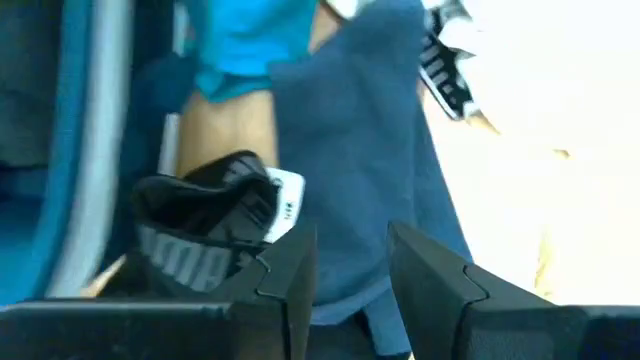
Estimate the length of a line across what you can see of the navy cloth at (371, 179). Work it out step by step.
True span ≈ 9.1 cm
Edge pixels: (305, 192), (439, 167)
Apparent span = √((439 - 305)² + (192 - 167)²) = 136 px
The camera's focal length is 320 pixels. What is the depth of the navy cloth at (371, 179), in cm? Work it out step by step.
Distance = focal length × true span / apparent span = 320 × 9.1 / 136 = 21.4 cm
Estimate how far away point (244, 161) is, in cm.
21.4
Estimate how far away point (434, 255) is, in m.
0.078
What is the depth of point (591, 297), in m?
0.218
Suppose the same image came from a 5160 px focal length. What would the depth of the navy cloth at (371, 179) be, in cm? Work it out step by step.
Distance = focal length × true span / apparent span = 5160 × 9.1 / 136 = 345.3 cm
